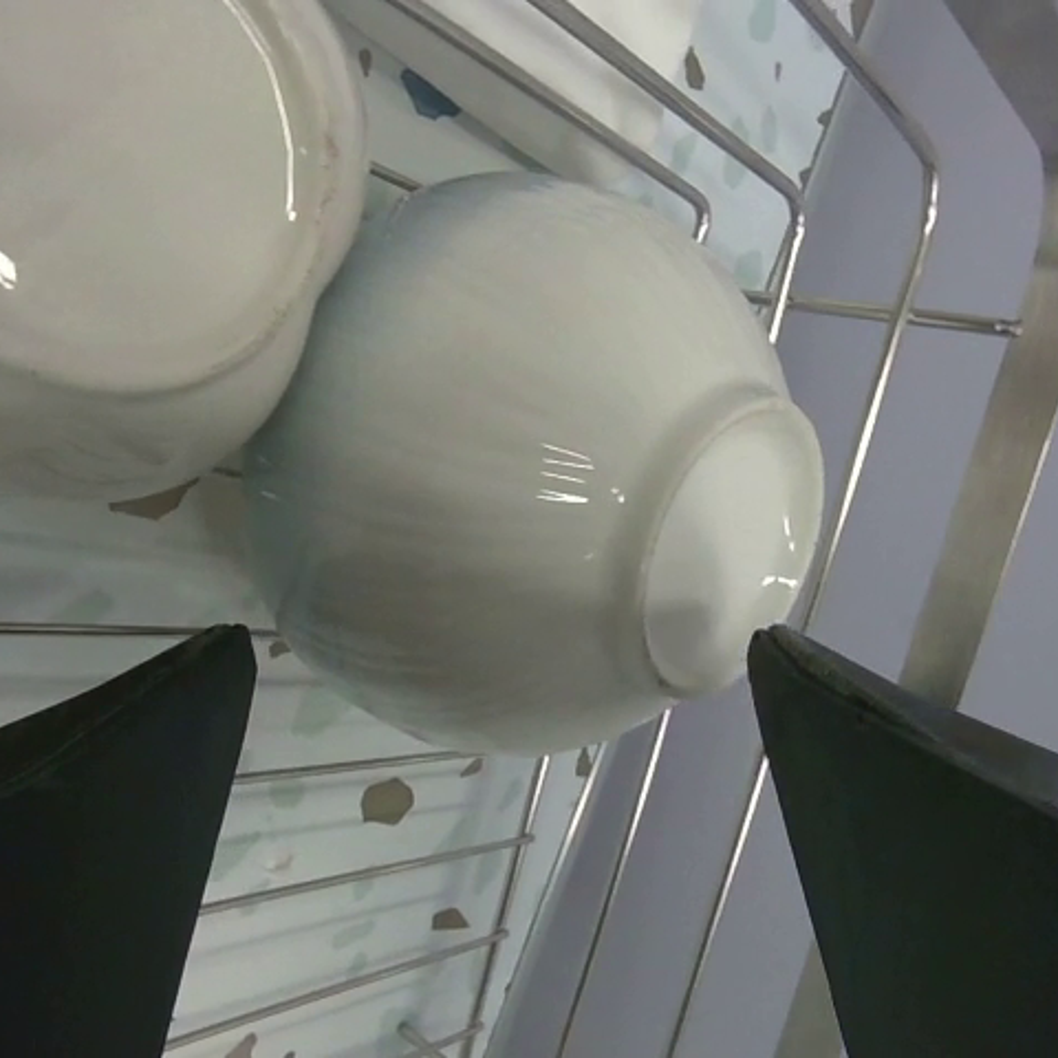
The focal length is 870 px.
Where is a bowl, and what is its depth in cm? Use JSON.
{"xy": [534, 472], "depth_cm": 12.4}
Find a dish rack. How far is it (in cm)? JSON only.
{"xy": [1052, 309], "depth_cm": 18.0}
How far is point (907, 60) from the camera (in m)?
0.341
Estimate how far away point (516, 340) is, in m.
0.126
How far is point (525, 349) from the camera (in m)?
0.126
